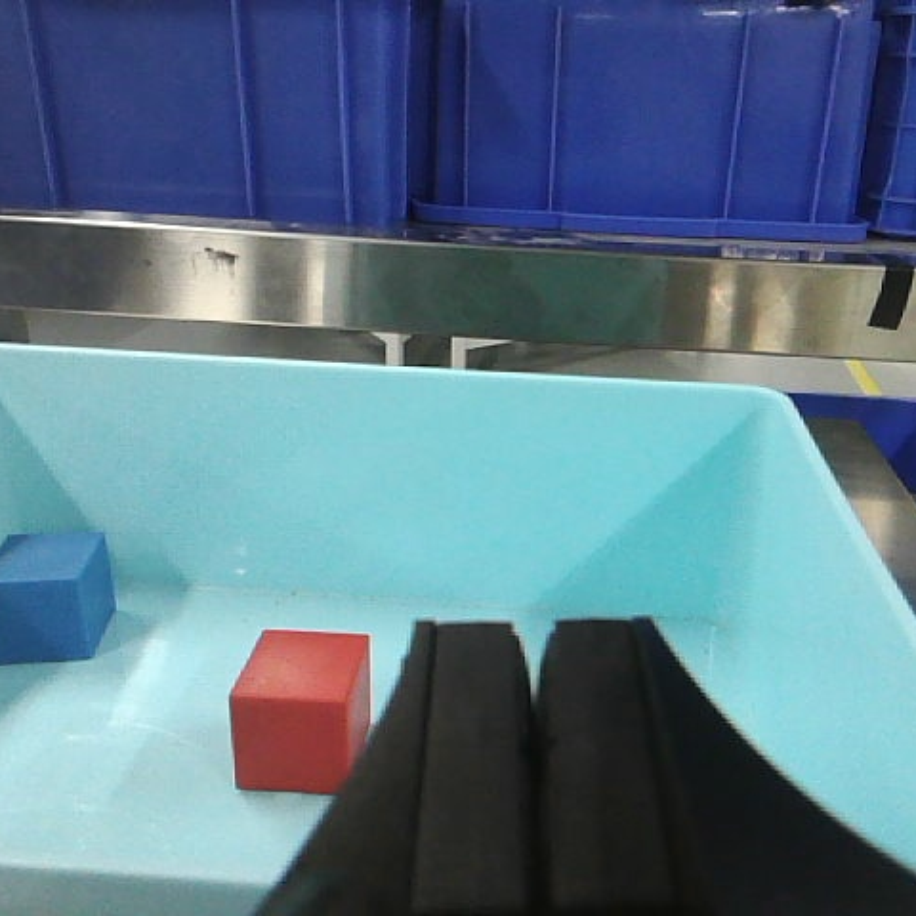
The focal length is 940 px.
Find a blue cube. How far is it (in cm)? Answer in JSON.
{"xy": [44, 594], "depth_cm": 32.7}
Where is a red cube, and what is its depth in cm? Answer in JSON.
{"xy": [302, 710], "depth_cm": 27.3}
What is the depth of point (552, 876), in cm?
7.0
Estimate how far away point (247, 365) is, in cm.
35.6
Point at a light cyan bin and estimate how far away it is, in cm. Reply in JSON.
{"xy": [491, 409], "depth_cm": 35.8}
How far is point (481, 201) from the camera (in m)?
0.74
